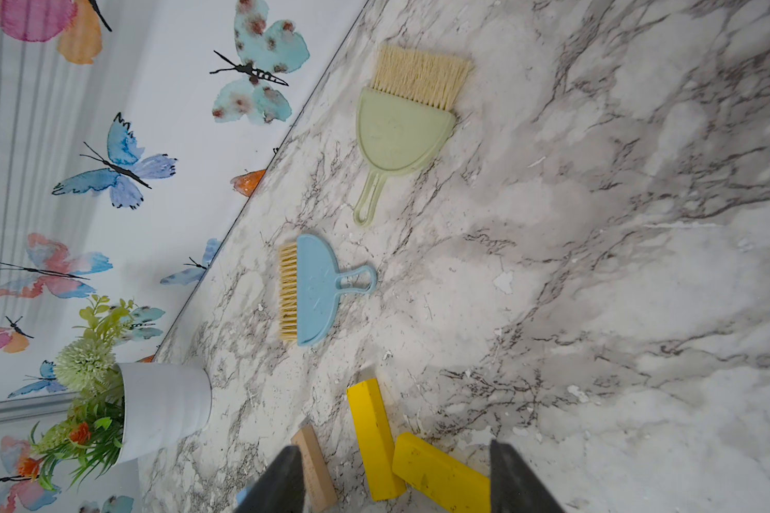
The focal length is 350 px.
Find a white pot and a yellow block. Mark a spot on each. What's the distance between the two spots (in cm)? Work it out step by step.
White pot: pixel (168, 391), depth ≈ 49.1 cm
Yellow block: pixel (454, 485), depth ≈ 25.3 cm
Offset across the image ≈ 35.8 cm
Depth offset = 49.1 - 25.3 = 23.8 cm
Distance = √(offset across the image² + depth offset²) = √(35.8² + 23.8²) = 43.0 cm
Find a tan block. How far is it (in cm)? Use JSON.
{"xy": [320, 487], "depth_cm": 34.7}
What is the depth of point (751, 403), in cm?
16.9
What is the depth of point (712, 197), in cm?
18.4
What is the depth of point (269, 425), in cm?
43.7
